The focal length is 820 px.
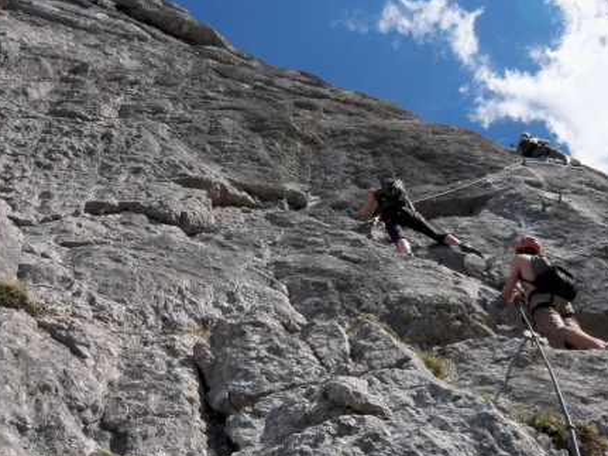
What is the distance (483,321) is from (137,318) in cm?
386

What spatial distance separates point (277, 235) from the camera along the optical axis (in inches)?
439

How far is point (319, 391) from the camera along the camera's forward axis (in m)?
6.53

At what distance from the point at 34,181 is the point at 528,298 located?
640 cm

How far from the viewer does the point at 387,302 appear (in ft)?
30.8

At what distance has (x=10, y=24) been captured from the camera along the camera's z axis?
16.1 meters

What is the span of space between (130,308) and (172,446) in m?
2.08

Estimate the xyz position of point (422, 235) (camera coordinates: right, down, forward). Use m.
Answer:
(1.81, 0.11, 12.48)

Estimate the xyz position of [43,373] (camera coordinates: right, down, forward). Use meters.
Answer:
(-2.02, 1.12, 6.50)

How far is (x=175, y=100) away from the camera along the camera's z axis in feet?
48.5

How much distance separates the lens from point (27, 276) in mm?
8247

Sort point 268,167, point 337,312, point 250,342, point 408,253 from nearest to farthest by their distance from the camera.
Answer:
point 250,342 < point 337,312 < point 408,253 < point 268,167

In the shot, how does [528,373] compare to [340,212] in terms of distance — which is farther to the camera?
[340,212]

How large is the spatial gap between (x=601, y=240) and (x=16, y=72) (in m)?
9.87

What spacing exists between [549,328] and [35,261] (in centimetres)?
573

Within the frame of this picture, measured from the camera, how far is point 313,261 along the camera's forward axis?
33.4ft

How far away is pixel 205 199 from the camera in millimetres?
11648

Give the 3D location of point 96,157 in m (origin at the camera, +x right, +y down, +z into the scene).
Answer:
(-3.00, -1.02, 11.91)

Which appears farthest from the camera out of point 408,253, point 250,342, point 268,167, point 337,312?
point 268,167

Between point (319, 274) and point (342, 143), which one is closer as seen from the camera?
point (319, 274)

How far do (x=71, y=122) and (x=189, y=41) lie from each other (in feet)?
26.2

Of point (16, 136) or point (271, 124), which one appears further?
point (271, 124)

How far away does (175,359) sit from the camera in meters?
7.50
